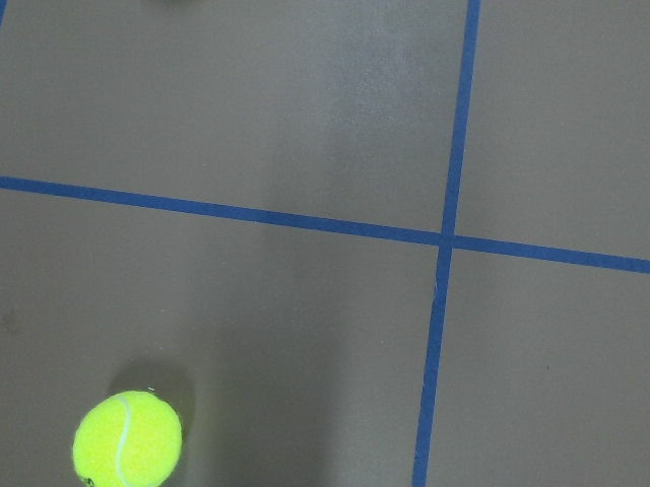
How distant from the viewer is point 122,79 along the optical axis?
0.39m

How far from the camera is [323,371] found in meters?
0.35

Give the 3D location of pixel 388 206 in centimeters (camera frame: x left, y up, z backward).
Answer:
(-4.9, 2.8, -36.6)

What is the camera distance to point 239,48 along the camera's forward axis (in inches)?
15.27

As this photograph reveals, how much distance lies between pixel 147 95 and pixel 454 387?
13.22 inches

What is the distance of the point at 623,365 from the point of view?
13.51 inches

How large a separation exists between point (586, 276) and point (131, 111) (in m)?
0.38

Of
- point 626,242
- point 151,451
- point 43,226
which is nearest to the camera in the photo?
point 151,451

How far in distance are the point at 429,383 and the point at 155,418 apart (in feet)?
0.64

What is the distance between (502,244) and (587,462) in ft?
0.55

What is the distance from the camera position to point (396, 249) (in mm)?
362

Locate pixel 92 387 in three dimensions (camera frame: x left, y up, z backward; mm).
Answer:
(180, -113, -362)

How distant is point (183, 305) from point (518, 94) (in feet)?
1.02

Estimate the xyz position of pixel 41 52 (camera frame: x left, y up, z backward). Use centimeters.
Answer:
(24.2, 16.2, -39.7)

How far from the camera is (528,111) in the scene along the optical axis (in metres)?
0.37

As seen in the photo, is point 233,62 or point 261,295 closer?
point 261,295

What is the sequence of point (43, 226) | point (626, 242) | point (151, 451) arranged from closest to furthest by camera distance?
point (151, 451) < point (626, 242) < point (43, 226)

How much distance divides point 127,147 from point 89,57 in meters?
0.09

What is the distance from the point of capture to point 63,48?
1.300 ft

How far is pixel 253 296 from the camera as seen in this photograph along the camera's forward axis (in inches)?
14.31

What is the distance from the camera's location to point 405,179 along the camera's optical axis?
368mm

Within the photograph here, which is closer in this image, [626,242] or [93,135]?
[626,242]

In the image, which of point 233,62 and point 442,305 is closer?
point 442,305
